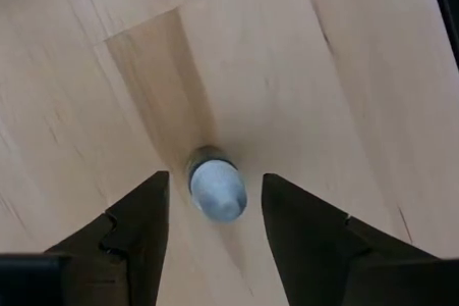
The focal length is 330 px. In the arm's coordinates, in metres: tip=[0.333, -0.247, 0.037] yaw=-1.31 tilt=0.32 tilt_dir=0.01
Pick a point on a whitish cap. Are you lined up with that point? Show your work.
Whitish cap: pixel (218, 186)
Going straight down, the gripper lands at: (222, 190)
Gap right in the image: about -0.003 m
Gap up in the image: about 0.004 m
Image right, in the arm's axes = (cos(yaw), sin(yaw)) = (cos(-1.31), sin(-1.31)) = (0.258, -0.966)
Image up, in the arm's axes = (-sin(yaw), cos(yaw)) = (0.966, 0.258)
Move = gap right * image right + gap up * image up = -0.003 * (0.258, -0.966) + 0.004 * (0.966, 0.258) = (0.003, 0.004) m
New position = tip + move = (0.333, -0.247) + (0.003, 0.004) = (0.336, -0.243) m
Length of the move = sqrt(0.003^2 + 0.004^2) = 0.005 m
Lined up (within 0.02 m)? 0.005 < 0.02, so yes
